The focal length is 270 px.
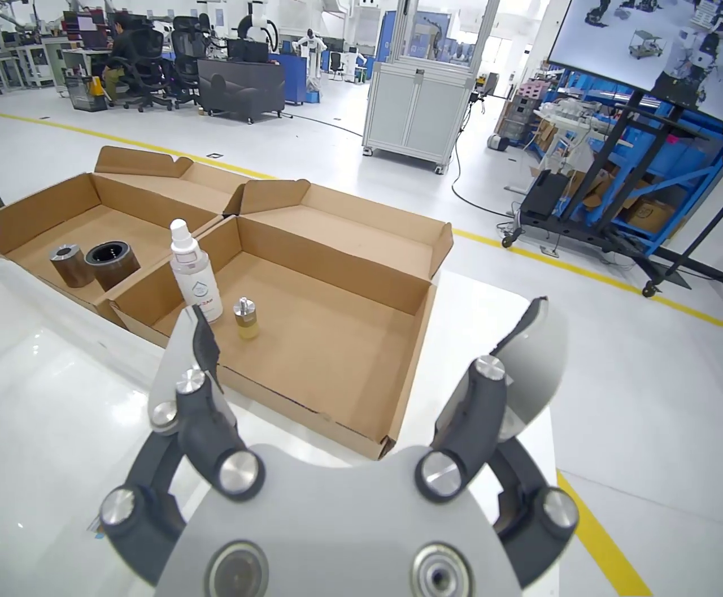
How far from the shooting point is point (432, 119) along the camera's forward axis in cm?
219.3

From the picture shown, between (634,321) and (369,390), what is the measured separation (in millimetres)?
1822

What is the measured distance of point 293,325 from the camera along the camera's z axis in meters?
0.366

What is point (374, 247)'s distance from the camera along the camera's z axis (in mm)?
452

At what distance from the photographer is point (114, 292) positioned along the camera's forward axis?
0.290 meters

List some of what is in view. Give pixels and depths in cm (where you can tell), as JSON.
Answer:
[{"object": "white spray bottle", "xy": [192, 277], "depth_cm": 29.8}, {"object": "dark ring-shaped sleeve", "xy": [112, 263]}, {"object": "small metal cylinder", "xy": [66, 265], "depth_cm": 34.0}]

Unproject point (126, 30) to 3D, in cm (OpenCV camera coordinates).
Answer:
(-261.1, -292.5, 276.0)

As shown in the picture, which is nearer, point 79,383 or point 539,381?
point 539,381

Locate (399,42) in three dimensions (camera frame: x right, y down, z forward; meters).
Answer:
(0.357, -1.940, 2.057)

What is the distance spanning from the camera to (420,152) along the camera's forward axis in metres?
2.411

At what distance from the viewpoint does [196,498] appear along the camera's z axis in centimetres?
21.6

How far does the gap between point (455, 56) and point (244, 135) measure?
81.89 inches

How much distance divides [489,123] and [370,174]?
365.9 cm

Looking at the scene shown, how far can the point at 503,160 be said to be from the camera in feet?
10.555

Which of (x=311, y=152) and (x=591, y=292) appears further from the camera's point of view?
(x=311, y=152)

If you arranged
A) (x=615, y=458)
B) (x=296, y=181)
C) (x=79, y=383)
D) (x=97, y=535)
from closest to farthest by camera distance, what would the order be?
(x=97, y=535) < (x=79, y=383) < (x=296, y=181) < (x=615, y=458)

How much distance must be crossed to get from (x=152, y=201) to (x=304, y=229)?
10.71 inches

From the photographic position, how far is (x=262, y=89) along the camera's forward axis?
2.969 metres
